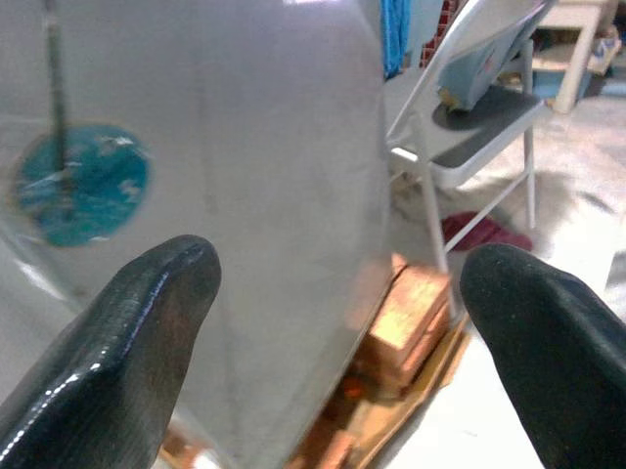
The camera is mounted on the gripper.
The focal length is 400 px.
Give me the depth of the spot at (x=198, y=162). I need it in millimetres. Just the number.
293
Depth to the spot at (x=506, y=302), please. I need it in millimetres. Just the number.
85
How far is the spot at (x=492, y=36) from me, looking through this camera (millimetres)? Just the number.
695
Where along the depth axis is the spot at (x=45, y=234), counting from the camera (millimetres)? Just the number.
217
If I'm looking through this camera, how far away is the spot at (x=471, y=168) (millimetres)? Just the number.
779
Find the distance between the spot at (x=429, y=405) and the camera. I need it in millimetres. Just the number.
830
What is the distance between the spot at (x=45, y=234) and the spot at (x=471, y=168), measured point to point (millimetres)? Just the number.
737
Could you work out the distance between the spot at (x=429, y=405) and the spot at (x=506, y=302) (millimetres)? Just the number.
847
